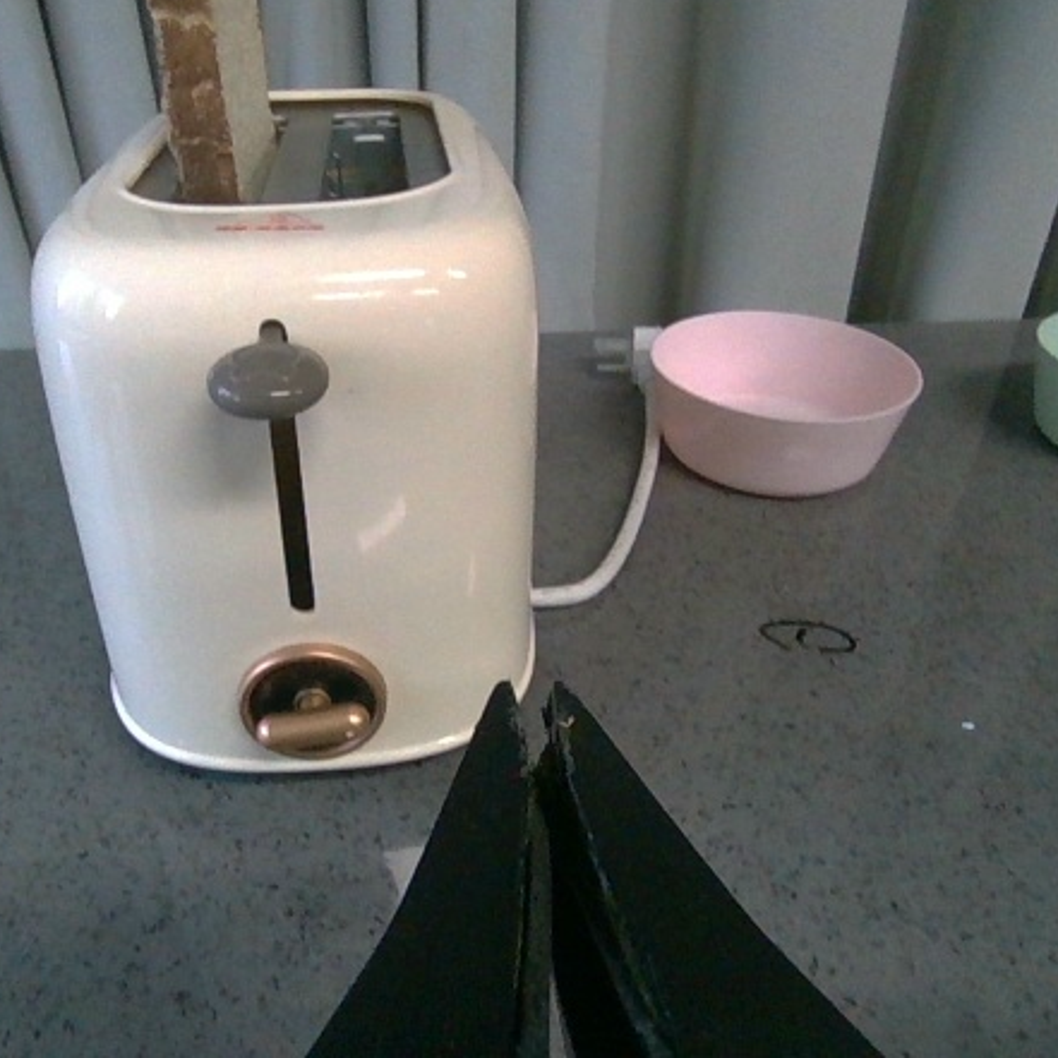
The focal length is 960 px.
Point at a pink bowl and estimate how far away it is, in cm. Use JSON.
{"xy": [800, 435], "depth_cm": 38.4}
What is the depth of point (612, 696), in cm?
31.4
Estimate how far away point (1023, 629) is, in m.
0.340
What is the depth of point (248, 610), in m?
0.237
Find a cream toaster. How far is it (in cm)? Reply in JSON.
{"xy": [289, 375], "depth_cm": 18.3}
